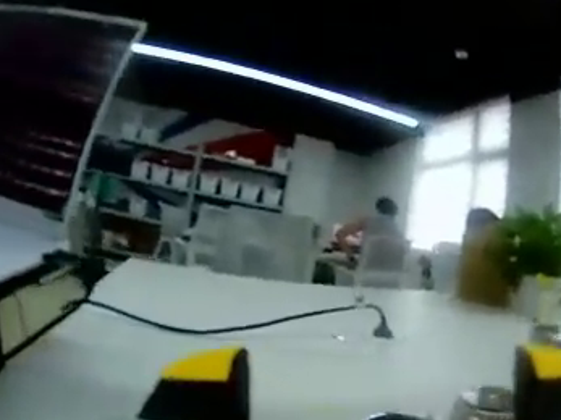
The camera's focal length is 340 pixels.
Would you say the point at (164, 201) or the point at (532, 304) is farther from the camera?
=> the point at (164, 201)
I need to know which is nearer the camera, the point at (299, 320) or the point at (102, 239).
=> the point at (299, 320)
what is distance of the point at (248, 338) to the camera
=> 1.6 feet
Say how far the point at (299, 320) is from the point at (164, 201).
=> 15.7 feet
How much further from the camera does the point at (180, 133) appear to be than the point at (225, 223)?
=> 11.5 feet
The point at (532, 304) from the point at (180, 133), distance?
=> 17.1 feet
